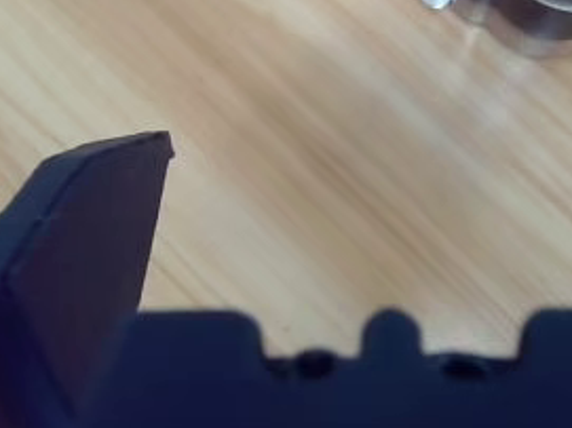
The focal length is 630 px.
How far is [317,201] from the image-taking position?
0.299 metres

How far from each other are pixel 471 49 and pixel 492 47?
0.034 feet

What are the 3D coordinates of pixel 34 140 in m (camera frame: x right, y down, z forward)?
(-0.119, -0.036, 0.322)

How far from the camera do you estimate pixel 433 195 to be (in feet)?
0.953

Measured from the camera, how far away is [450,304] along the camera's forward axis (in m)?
0.285

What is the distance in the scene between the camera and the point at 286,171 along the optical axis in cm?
30.2

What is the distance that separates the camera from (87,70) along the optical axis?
12.66 inches

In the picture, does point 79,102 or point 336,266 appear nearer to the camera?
point 336,266

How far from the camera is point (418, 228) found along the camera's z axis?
0.290 m

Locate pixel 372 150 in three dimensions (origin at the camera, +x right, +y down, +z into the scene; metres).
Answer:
(0.041, -0.030, 0.297)

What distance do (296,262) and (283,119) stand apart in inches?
2.72

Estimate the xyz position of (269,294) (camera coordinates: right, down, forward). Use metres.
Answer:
(-0.007, 0.037, 0.299)

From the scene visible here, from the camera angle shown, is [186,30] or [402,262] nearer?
[402,262]

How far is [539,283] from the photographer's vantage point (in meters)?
0.280

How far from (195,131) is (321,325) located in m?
0.110

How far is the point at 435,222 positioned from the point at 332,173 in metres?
0.054

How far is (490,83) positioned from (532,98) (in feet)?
0.071

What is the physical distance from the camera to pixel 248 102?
0.308 metres

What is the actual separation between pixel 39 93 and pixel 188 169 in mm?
83

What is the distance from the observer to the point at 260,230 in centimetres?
30.2
